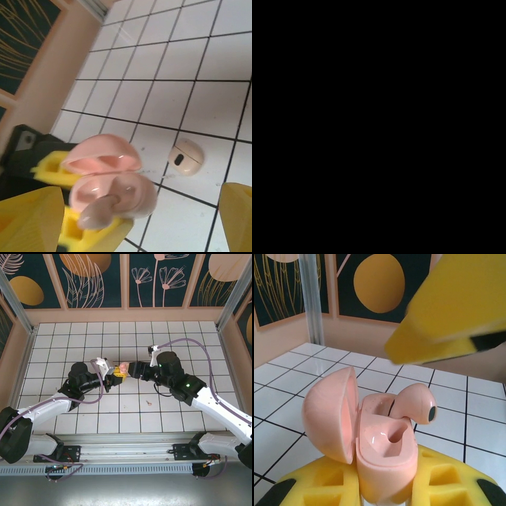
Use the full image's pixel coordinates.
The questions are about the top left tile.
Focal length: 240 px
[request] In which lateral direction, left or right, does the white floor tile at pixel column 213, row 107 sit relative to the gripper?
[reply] Right, no doubt.
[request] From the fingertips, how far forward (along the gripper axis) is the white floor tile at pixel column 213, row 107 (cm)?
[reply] Around 29.0 cm forward.
